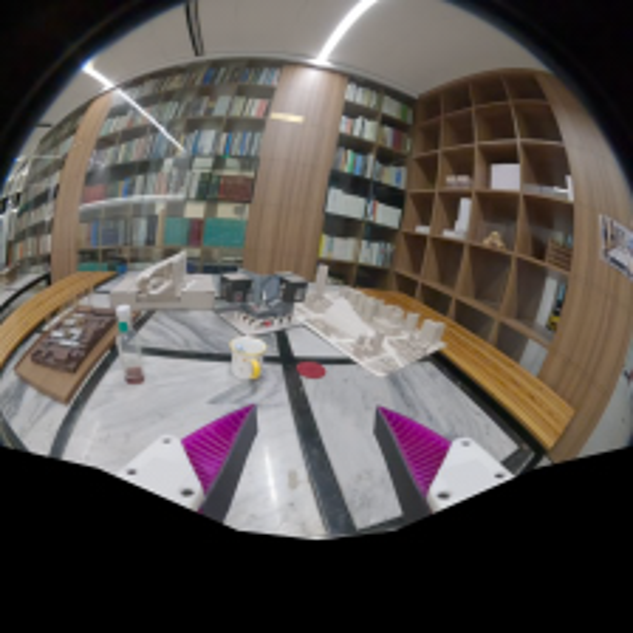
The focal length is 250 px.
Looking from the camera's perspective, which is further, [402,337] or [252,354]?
[402,337]

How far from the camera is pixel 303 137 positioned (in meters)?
2.061

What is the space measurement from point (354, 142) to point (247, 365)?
9.036 ft

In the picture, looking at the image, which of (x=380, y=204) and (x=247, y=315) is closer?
(x=247, y=315)

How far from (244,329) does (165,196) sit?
2.058 metres

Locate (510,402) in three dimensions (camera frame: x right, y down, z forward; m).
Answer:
(0.862, 0.388, 0.787)

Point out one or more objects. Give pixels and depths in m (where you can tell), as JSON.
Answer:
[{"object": "brown box", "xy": [69, 351]}, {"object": "dark bottle", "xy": [128, 348], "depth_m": 0.463}, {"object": "pale marble table", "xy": [340, 411], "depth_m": 0.585}]

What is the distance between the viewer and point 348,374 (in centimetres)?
75.5

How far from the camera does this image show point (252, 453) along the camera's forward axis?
0.417 m

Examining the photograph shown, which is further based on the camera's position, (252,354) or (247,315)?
(247,315)

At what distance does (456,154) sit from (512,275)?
1.408 metres

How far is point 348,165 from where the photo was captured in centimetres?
229.6

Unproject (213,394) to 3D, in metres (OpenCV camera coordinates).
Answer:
(-0.258, 0.196, 0.557)

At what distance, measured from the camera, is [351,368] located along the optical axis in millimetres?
791

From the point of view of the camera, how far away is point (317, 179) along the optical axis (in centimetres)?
228.3

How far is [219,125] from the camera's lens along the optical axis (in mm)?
1865

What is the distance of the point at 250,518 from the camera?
27.7 centimetres

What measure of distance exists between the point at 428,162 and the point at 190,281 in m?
2.810
